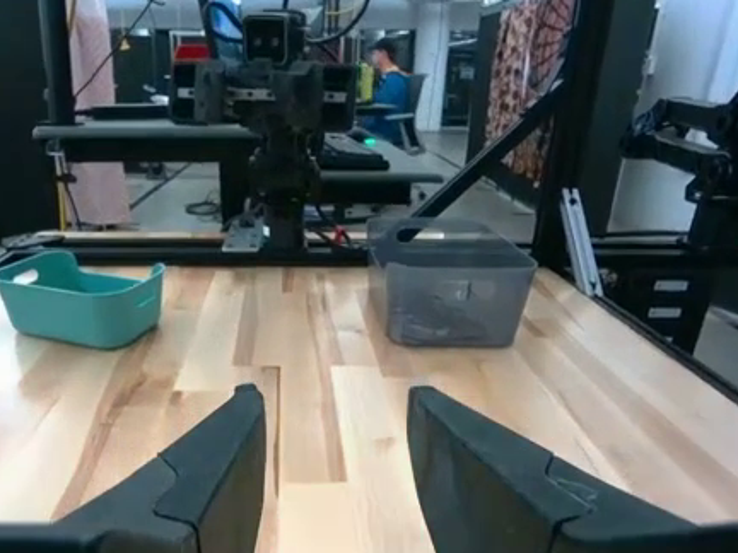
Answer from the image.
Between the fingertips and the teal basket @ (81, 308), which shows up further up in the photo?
The teal basket @ (81, 308).
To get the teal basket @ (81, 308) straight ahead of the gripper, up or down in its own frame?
down
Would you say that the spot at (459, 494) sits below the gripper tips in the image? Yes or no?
Yes.
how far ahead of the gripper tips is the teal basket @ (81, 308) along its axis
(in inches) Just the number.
14.5
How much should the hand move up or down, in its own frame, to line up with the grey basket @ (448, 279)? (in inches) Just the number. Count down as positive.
3.3
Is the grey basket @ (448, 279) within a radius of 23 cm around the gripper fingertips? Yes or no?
No.
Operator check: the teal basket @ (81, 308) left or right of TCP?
left
